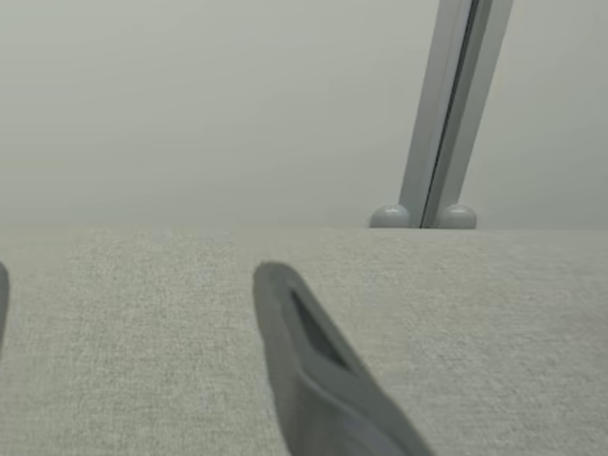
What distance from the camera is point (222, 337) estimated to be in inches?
11.46

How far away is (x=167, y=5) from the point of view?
0.605 m

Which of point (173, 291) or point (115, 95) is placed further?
point (115, 95)

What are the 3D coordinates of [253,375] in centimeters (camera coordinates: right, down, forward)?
(-2.1, 6.1, 26.9)

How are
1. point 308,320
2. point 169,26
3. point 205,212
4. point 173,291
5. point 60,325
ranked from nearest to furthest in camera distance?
point 308,320
point 60,325
point 173,291
point 169,26
point 205,212

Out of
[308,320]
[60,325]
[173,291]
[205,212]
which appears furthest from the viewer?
[205,212]

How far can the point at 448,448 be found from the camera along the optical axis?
246 mm

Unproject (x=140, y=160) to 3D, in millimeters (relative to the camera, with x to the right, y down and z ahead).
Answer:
(-174, -73, 678)

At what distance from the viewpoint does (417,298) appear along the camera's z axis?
0.341 m

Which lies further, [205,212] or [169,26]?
[205,212]

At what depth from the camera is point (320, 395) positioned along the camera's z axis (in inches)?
3.17

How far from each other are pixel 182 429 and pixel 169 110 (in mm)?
473

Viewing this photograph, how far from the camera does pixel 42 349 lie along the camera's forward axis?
268 mm

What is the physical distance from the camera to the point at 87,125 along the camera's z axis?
0.648 m

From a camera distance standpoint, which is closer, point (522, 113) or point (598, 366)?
point (598, 366)

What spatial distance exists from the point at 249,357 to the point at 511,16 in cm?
51.5

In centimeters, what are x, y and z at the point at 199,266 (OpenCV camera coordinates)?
(-5.7, 2.1, 35.1)

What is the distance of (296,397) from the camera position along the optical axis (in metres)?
0.085

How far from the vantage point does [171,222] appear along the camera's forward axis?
72.0cm

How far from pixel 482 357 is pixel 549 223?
540 mm

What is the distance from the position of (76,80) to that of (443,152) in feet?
1.300

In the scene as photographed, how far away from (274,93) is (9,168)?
29.5 cm

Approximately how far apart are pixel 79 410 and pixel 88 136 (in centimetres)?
47.2
